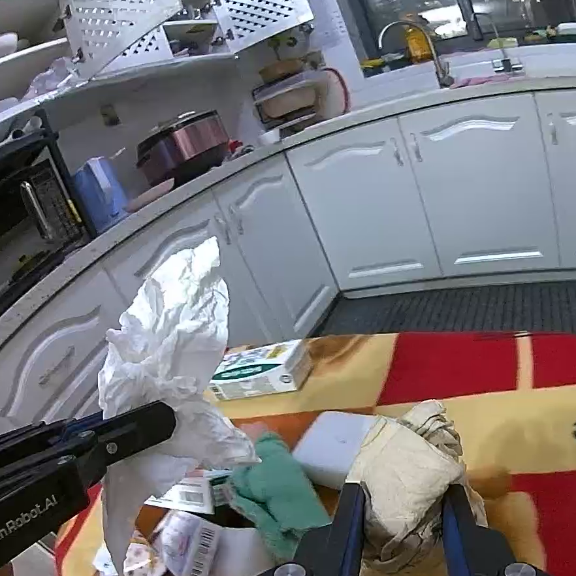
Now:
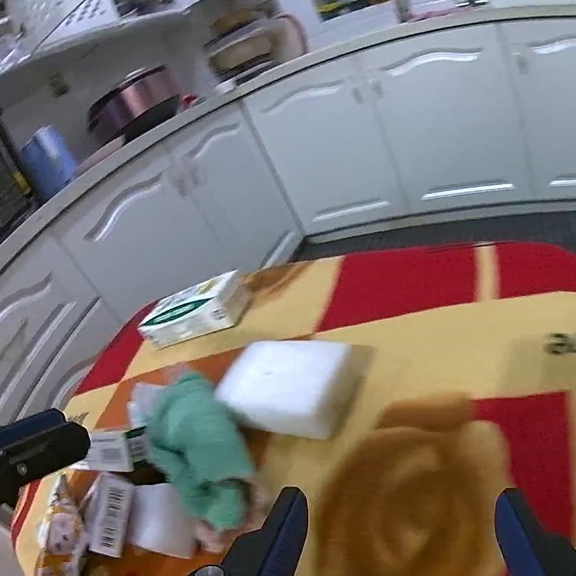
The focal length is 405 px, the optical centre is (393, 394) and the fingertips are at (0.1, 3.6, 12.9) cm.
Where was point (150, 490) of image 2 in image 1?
[237, 533]
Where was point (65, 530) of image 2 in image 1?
[140, 559]
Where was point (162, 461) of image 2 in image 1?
[246, 508]
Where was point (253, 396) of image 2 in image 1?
[328, 460]
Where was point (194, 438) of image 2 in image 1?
[277, 491]
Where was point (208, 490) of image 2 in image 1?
[292, 535]
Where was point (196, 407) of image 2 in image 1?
[278, 465]
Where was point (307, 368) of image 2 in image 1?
[374, 440]
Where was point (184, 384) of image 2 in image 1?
[264, 443]
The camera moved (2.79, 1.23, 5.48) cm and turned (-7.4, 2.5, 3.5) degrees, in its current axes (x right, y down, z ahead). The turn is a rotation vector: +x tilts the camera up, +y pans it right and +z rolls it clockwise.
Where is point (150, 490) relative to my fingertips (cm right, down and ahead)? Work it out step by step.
Same point in image 1: (237, 533)
Lens distortion: too large to triangulate
Depth ≈ 19.9 cm
Right of the camera ≈ -14.0 cm
Down from the camera ≈ 5.5 cm
From the fingertips = (right, down, depth) - fingertips = (-14.0, 5.5, 19.9) - (0.1, 3.6, 12.9) = (-14.1, 1.9, 7.0) cm
Is that point where the fingertips would close? no
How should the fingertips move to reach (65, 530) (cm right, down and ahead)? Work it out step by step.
Same point in image 1: (140, 559)
Lens distortion: too large to triangulate
Depth ≈ 20.1 cm
Right of the camera ≈ -22.9 cm
Down from the camera ≈ 9.5 cm
From the fingertips = (right, down, depth) - fingertips = (-22.9, 9.5, 20.1) - (0.1, 3.6, 12.9) = (-23.0, 5.9, 7.2) cm
Is that point where the fingertips would close? no
